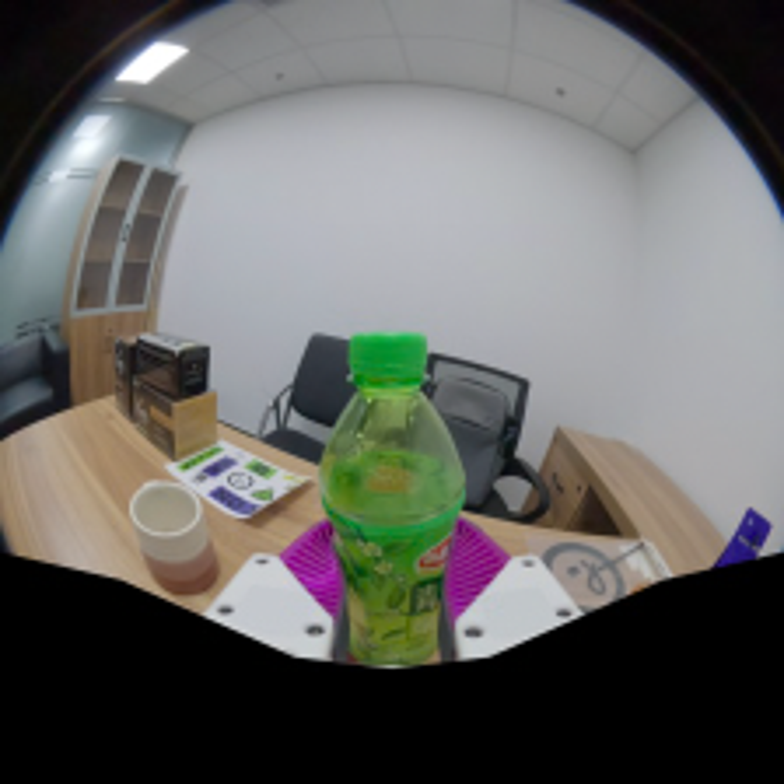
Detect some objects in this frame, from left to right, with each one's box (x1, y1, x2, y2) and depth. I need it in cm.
ceramic cup: [130, 483, 217, 595], 21.3 cm
black cardboard box: [136, 332, 210, 399], 32.5 cm
sticker sheet: [168, 441, 308, 518], 37.6 cm
blue object: [203, 455, 238, 476], 40.0 cm
blue object: [210, 486, 259, 514], 32.9 cm
black office chair: [259, 332, 357, 462], 131.3 cm
black office chair: [424, 354, 550, 522], 97.1 cm

